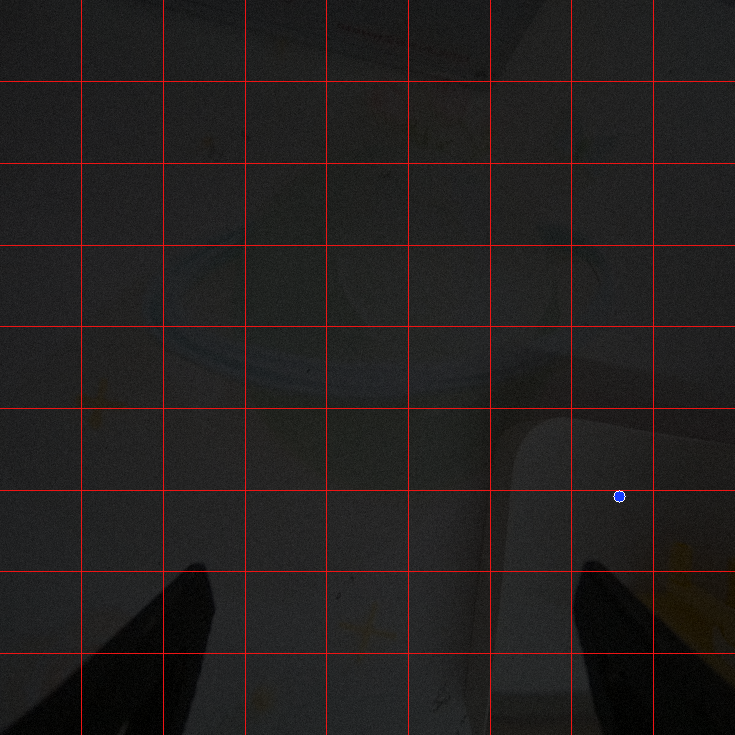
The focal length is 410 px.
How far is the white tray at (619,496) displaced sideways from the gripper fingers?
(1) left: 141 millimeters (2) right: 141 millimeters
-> (2) right: 141 millimeters
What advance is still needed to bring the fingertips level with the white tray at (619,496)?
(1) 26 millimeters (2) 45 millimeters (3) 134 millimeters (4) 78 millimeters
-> (3) 134 millimeters
